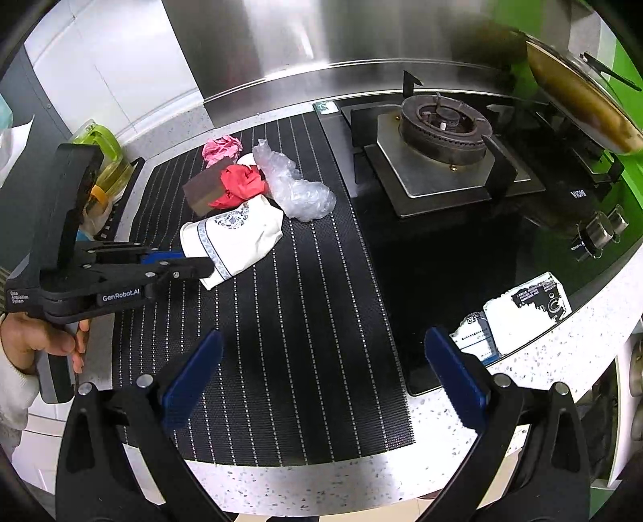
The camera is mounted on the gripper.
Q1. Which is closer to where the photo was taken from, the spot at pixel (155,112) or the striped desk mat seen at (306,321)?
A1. the striped desk mat seen at (306,321)

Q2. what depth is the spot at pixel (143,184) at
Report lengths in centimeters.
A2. 33.7 cm

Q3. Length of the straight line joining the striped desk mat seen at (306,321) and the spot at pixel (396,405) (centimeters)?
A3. 9.7 cm

